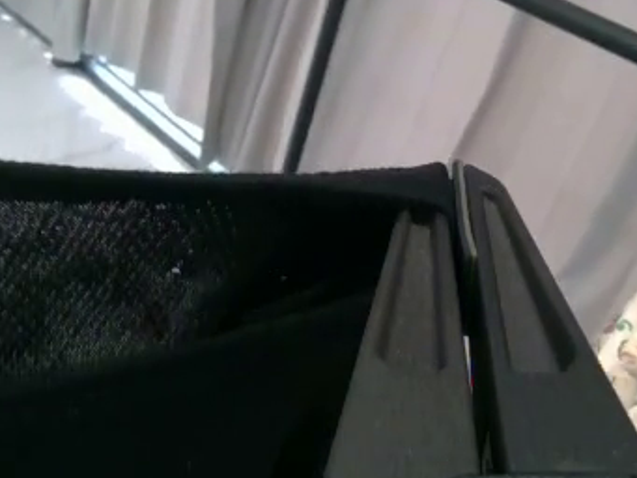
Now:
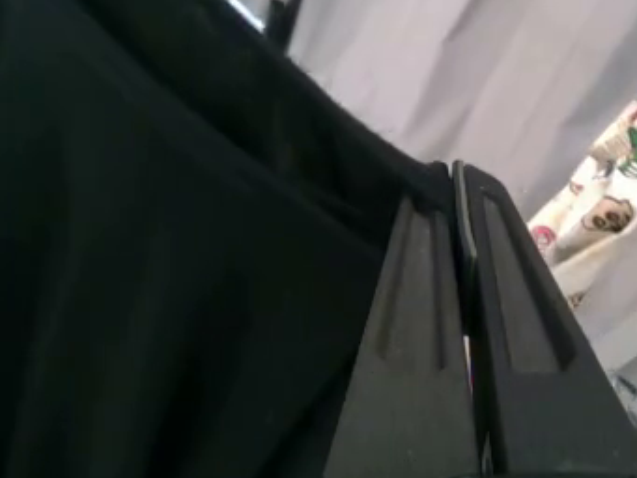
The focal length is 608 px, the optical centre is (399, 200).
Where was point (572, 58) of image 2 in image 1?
[561, 208]
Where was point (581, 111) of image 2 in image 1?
[576, 259]
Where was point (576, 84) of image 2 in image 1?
[568, 234]
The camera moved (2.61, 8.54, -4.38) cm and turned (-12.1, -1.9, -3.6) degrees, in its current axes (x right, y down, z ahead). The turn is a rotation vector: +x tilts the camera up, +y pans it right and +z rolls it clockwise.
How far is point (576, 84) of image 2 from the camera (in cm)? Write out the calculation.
Same point in image 1: (568, 234)
Lens distortion: small
Corrected for the turn = (568, 234) rotated by (12.1, 1.9, 3.6) degrees = (593, 116)
Parallax in y = 116 - 84 = 32 px
Pixels from centre = 116 - 200 = -84 px
Depth = (focal length * move down - pixels from centre * move ahead) / parallax = (608 * 8.54 - (-84) * (-4.38)) / 32 = (5192.32 - 367.92) / 32 = 4824.4 / 32 = 150.8 cm
